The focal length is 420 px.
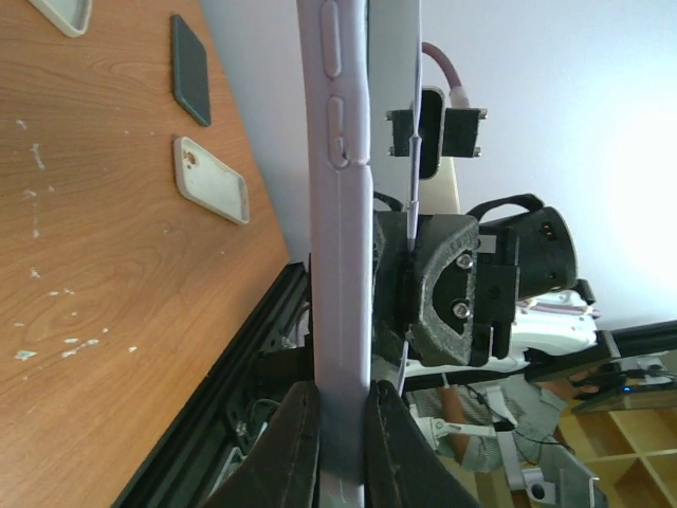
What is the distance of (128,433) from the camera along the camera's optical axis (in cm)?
32.1

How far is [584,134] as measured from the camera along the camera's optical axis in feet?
2.147

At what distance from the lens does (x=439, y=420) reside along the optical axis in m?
1.398

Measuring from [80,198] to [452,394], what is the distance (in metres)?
1.306

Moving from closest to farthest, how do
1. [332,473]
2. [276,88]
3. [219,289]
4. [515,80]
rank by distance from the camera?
[332,473] → [219,289] → [515,80] → [276,88]

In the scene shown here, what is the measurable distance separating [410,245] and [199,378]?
0.348m

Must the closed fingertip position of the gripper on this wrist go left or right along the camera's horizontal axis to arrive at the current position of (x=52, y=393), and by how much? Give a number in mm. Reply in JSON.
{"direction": "left", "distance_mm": 188}

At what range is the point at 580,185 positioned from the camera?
2.234 ft

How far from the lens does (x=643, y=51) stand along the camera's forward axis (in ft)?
1.989

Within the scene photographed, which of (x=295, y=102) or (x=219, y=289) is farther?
(x=295, y=102)

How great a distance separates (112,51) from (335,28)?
0.445m

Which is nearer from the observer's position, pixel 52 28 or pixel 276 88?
pixel 52 28

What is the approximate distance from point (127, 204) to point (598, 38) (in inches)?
27.01

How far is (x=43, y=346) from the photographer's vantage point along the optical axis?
273mm

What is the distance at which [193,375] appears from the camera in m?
0.416

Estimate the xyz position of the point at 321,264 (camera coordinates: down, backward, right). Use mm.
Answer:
(2, -77, -3)

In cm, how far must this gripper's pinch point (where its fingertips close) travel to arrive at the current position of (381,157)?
7.5

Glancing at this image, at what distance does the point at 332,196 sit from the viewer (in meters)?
0.074

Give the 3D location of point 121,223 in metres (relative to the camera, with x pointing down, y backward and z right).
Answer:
(-0.028, -0.368, -0.191)

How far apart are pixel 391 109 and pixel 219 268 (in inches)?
16.84

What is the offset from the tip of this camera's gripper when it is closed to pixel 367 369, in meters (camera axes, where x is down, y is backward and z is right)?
(-0.012, 0.013, 0.005)

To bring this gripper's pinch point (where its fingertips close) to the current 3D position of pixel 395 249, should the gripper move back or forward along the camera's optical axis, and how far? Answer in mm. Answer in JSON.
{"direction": "forward", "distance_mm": 47}

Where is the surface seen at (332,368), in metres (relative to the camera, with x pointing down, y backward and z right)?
(0.022, -0.082, 0.000)

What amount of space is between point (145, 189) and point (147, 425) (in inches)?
8.72

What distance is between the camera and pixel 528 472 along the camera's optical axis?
77.5 cm

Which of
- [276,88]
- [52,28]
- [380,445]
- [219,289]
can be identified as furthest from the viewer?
[276,88]

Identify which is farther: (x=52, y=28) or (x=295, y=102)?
(x=295, y=102)
